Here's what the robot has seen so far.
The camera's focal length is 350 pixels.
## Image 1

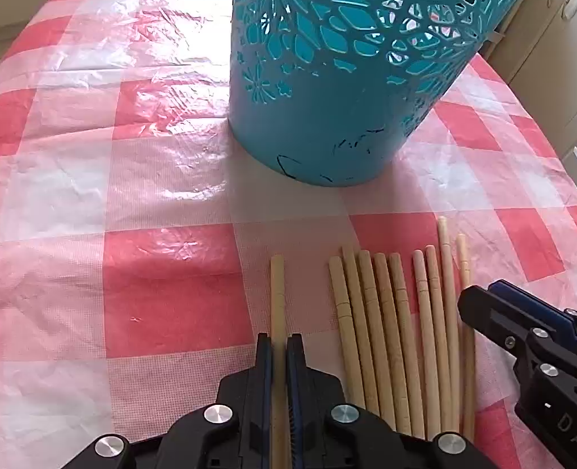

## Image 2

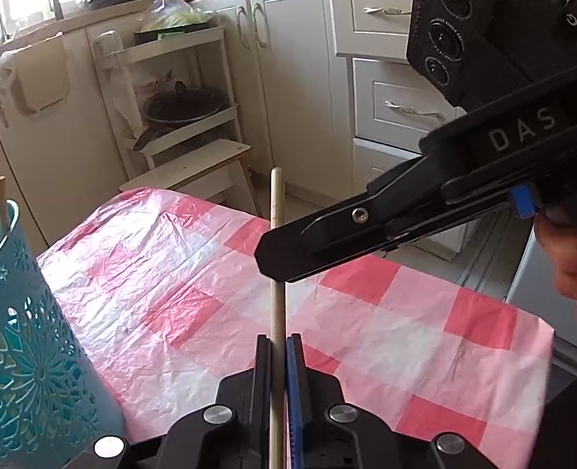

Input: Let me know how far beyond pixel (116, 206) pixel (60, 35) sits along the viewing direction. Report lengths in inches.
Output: around 10.0in
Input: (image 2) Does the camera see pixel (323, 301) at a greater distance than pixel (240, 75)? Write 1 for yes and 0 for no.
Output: 0
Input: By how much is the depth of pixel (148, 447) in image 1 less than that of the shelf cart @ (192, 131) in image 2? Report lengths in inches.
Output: 37.5in
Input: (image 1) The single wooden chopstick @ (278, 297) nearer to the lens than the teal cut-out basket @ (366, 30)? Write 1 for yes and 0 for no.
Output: 0
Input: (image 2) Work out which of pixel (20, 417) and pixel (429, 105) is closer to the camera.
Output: pixel (20, 417)
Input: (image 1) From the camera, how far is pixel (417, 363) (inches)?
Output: around 5.5in
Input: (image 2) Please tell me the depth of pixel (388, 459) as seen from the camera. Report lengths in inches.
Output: around 2.3in
